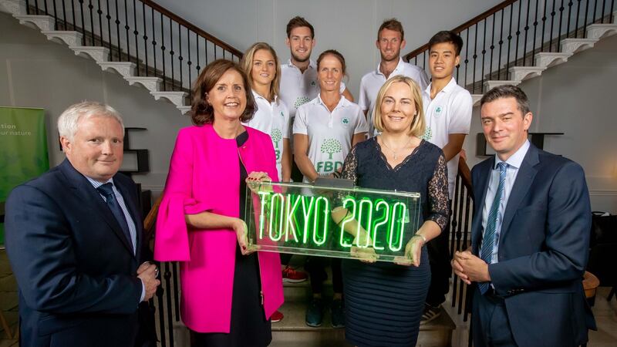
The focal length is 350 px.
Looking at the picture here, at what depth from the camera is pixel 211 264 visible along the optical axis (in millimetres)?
1493

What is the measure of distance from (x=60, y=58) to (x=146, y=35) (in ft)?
5.41

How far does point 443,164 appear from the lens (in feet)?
5.18

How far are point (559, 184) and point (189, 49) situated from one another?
18.7 ft

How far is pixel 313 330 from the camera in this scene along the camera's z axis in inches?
98.0

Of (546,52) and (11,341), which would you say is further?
(546,52)

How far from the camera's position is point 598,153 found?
603 centimetres

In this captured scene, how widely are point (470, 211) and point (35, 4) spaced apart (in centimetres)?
788

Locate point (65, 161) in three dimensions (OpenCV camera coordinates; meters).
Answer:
(-0.85, -0.04, 1.21)

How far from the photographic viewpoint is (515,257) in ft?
4.51

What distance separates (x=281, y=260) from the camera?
281cm

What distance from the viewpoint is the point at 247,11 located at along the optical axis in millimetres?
6176

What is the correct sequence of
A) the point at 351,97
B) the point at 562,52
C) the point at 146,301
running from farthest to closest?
1. the point at 562,52
2. the point at 351,97
3. the point at 146,301

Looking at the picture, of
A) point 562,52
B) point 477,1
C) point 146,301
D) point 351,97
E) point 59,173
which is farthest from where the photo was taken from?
point 477,1

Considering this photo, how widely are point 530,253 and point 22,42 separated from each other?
308 inches

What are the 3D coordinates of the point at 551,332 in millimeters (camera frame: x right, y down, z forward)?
(933, 612, 1335)

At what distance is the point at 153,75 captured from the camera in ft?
19.5

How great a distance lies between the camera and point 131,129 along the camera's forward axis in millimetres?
6152

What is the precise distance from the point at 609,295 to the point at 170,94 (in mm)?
6362

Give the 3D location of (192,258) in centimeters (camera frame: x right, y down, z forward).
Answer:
(-50, 37, 150)

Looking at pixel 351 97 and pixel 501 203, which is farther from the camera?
pixel 351 97

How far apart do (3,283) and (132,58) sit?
374 cm

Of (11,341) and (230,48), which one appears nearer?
(11,341)
